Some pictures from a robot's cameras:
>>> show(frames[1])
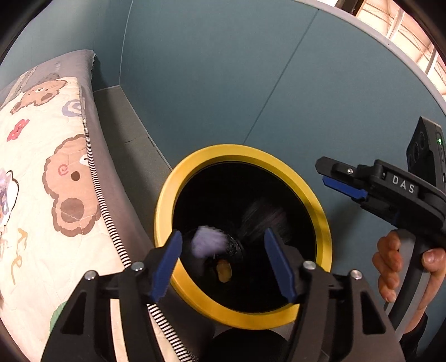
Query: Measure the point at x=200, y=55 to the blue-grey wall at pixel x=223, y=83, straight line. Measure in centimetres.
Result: The distance from the point at x=200, y=55 to the blue-grey wall at pixel x=223, y=83 is 15.3 cm.
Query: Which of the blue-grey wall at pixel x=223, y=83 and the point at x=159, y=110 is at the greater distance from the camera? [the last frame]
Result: Comparing the point at x=159, y=110 and the blue-grey wall at pixel x=223, y=83, the more distant object is the point at x=159, y=110.
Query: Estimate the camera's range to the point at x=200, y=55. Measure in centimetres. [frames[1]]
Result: The camera sees the point at x=200, y=55 at a depth of 42.3 cm.
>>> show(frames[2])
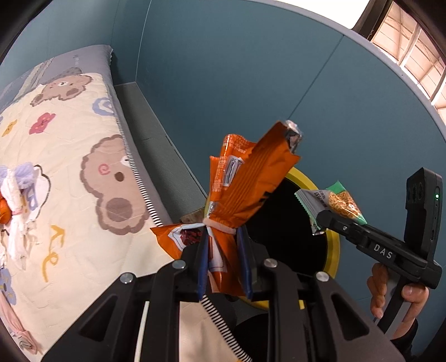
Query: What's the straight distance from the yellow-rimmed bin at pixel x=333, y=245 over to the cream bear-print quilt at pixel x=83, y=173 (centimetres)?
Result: Measured point to point, the yellow-rimmed bin at pixel x=333, y=245 and the cream bear-print quilt at pixel x=83, y=173 are 46.6 cm apart.
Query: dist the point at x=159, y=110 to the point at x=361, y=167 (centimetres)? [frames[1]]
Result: distance from the point at x=159, y=110 to the point at x=361, y=167 is roughly 87.0 cm
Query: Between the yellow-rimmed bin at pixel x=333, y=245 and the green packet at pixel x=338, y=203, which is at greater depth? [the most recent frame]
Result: Between the yellow-rimmed bin at pixel x=333, y=245 and the green packet at pixel x=338, y=203, the more distant from the lens is the yellow-rimmed bin.
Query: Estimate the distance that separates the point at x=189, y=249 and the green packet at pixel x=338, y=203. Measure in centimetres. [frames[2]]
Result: A string stretched from the point at x=189, y=249 to the green packet at pixel x=338, y=203 would measure 17.0 cm.
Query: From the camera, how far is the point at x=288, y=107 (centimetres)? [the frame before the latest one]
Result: The distance from the camera to the point at x=288, y=107 is 32.0 cm.
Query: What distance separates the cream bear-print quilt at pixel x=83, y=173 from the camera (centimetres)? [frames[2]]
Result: The cream bear-print quilt at pixel x=83, y=173 has a depth from the camera of 20.7 cm.
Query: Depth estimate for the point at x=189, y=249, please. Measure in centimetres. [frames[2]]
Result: Seen from the camera, the point at x=189, y=249 lies at a depth of 9.1 cm.
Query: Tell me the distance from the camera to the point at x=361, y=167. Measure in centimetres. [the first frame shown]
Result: The range from the camera to the point at x=361, y=167 is 11.3 cm.
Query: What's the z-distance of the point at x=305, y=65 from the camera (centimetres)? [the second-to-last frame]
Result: The point at x=305, y=65 lies at roughly 24.5 cm from the camera.
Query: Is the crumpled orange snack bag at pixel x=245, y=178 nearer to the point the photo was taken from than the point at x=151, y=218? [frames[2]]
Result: Yes
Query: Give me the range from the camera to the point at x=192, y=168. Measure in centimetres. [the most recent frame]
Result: Seen from the camera, the point at x=192, y=168 lies at a depth of 89.9 cm.
